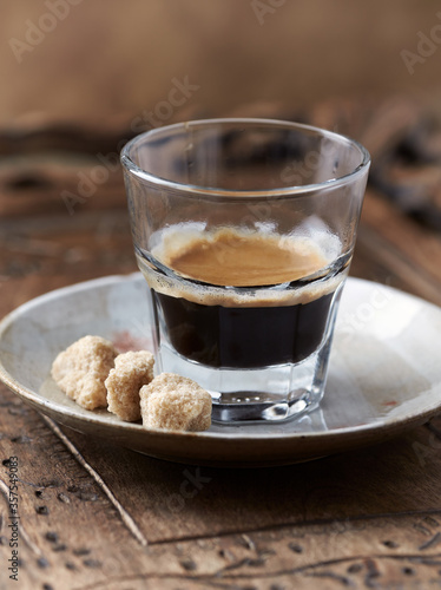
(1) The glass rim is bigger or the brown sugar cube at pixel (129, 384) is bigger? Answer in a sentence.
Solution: Out of the glass rim and the brown sugar cube at pixel (129, 384), the one that is bigger in person is the glass rim.
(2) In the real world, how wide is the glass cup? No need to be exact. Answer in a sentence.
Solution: The glass cup measures 6 centimetres across.
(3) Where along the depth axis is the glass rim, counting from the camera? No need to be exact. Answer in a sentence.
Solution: The photo places the glass rim at a depth of 32 centimetres.
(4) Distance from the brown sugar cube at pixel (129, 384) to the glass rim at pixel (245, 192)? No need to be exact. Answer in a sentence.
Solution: distance from the glass rim at pixel (245, 192) to the brown sugar cube at pixel (129, 384) is roughly 6 centimetres
